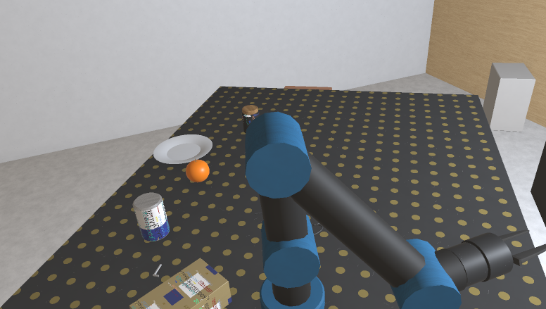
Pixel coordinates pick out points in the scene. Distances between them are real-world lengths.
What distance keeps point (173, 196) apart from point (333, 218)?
69.0cm

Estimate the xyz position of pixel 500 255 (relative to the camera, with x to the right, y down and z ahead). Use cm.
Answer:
(41.3, 18.3, 75.4)

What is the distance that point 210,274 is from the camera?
34.33 inches

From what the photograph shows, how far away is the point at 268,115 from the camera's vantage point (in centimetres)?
70.0

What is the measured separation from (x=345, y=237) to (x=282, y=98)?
3.944 feet

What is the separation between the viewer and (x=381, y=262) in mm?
705

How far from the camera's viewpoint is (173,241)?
106.4 cm

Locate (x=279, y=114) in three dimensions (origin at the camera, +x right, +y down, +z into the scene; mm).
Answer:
(11, -69, 703)

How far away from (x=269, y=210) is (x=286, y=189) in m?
0.071

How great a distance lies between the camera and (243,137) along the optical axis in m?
1.534

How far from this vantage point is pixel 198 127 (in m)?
1.638

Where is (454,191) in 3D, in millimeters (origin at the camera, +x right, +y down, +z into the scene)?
(513, 103, 1169)

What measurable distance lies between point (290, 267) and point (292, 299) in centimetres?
10.6

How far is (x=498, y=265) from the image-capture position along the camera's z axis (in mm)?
751

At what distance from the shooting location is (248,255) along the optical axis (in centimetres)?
100.5

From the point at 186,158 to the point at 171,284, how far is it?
62.7 centimetres

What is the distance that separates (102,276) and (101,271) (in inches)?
0.70

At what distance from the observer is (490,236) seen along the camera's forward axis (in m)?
0.781
